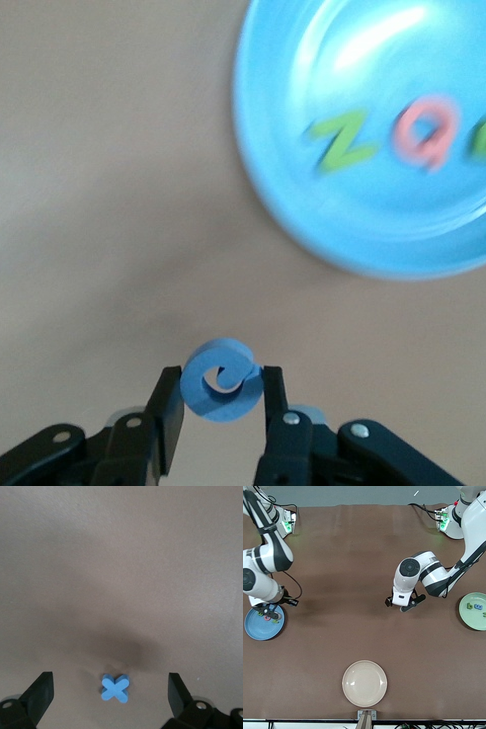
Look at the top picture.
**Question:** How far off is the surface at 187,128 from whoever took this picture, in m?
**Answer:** 0.220 metres.

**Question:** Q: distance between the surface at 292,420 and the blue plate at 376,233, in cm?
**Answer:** 14.3 centimetres.

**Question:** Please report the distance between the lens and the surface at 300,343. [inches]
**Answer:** 10.3 inches.

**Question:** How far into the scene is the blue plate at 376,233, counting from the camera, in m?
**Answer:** 0.229 metres.

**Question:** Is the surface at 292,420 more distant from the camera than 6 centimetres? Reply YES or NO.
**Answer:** YES.

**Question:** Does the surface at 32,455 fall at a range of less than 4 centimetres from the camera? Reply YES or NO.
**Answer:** NO.

